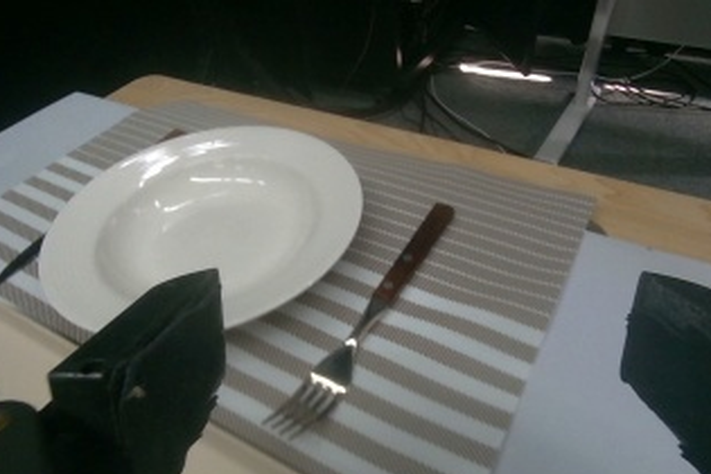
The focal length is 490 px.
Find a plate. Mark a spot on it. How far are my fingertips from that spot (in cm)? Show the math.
Where the fingertips would meet: at (412, 299), depth ~ 11.2 cm
Plate: at (233, 199), depth ~ 38.2 cm
Forward = object depth - fingertip depth = 38.2 - 11.2 = 27.0 cm
Right of the fingertips ~ -11.8 cm
Down from the fingertips ~ -6.2 cm
Total distance = sqrt(forward**2 + right**2 + down**2) = sqrt(27.0**2 + (-11.8)**2 + (-6.2)**2) = 30.1 cm
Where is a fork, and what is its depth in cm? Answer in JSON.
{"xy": [312, 400], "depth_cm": 26.8}
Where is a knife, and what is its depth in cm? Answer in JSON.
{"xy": [3, 276], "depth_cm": 35.2}
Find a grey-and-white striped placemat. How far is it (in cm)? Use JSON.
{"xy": [402, 450], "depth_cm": 24.5}
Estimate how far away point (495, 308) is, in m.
0.300
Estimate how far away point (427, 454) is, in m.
0.242
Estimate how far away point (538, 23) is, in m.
1.493
